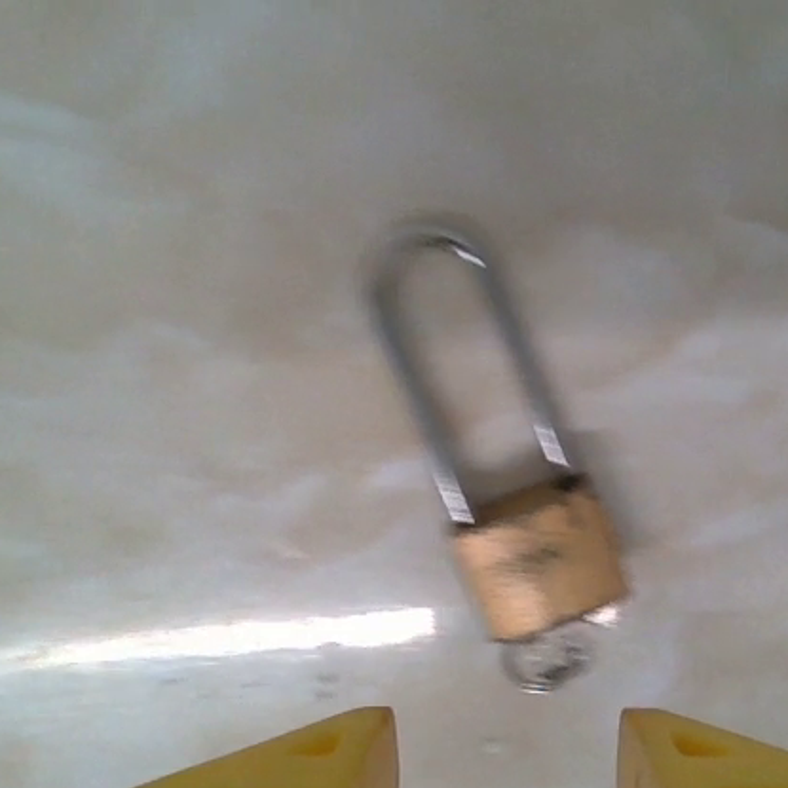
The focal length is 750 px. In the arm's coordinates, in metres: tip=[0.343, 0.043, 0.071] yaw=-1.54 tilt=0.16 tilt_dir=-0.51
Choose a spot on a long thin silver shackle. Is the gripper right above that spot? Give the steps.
Long thin silver shackle: at (551, 445)
Where the gripper would land: (482, 564)
Error right in the image ≈ 0.015 m
Error up in the image ≈ 0.020 m
Image right, in the arm's axes = (cos(yaw), sin(yaw)) = (cos(-1.54), sin(-1.54)) = (0.031, -1.000)
Image up, in the arm's axes = (-sin(yaw), cos(yaw)) = (1.000, 0.031)
Move = error right · image right + error up · image up = 0.015 · (0.031, -1.000) + 0.020 · (1.000, 0.031) = (0.020, -0.014) m
Target = tip + move = (0.343, 0.043) + (0.020, -0.014) = (0.363, 0.029) m
Distance to move = √(0.020² + (-0.014)²) = 0.024 m
Lined up (within 0.02 m)? 0.024 ≥ 0.02, so no
